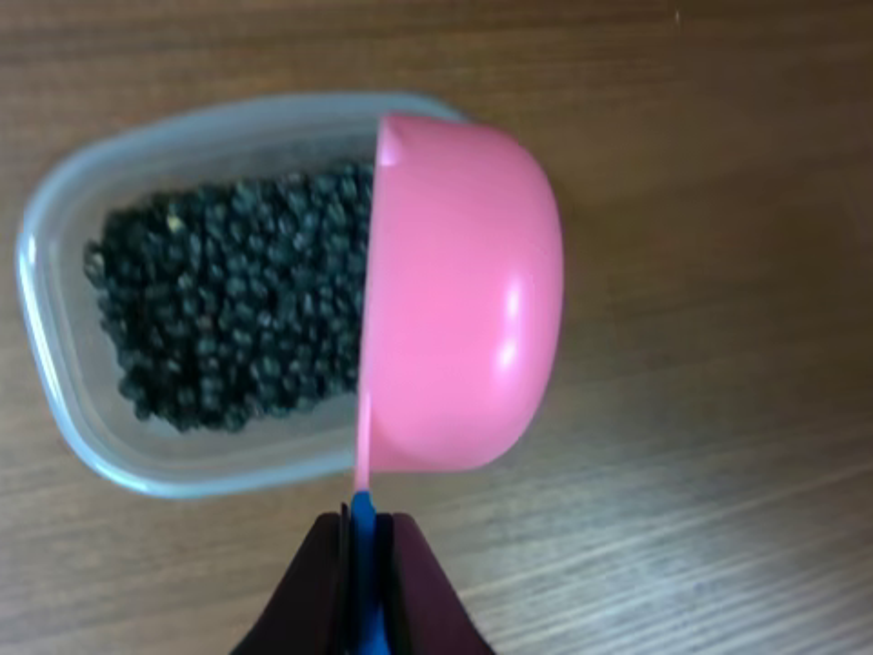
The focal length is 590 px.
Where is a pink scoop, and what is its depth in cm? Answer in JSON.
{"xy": [464, 288], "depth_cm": 8.9}
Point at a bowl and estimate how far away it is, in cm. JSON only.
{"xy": [266, 137], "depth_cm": 19.4}
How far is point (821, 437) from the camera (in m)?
0.324
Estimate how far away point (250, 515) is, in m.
0.264
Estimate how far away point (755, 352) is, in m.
0.312
